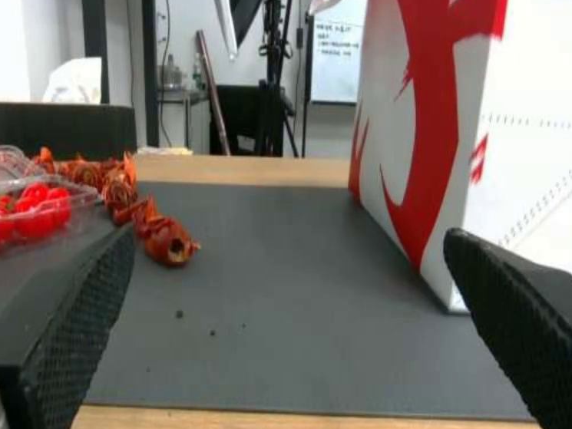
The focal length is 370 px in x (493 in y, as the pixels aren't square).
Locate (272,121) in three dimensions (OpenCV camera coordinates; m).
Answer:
(-0.081, -0.415, 2.241)

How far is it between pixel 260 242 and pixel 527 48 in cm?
22.5

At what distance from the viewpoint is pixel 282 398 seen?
0.181m

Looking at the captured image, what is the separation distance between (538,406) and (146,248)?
275 millimetres

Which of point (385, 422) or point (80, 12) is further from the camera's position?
point (80, 12)

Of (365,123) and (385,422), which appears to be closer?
(385,422)

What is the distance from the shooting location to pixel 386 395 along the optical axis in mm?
187

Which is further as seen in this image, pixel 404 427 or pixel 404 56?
pixel 404 56

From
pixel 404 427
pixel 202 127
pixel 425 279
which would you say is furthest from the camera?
pixel 202 127

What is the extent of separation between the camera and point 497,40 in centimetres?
22.2

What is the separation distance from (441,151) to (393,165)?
0.076 meters

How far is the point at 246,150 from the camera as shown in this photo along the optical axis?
9.172ft

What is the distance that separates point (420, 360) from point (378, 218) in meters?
0.195

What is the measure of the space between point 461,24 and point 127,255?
23.0 cm

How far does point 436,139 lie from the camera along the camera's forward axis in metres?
0.273

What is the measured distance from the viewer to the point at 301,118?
2.738 meters

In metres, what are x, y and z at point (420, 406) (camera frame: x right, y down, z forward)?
(0.064, 0.069, 0.182)

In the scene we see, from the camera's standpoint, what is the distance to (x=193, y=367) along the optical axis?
19.6cm

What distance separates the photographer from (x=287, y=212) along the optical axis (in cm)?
43.6

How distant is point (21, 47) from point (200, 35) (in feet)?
6.617

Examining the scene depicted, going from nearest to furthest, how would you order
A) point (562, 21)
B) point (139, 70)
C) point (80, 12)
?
point (562, 21) → point (80, 12) → point (139, 70)

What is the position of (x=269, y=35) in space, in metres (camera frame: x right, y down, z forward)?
(-0.097, -0.748, 2.085)

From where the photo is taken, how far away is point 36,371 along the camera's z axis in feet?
0.221
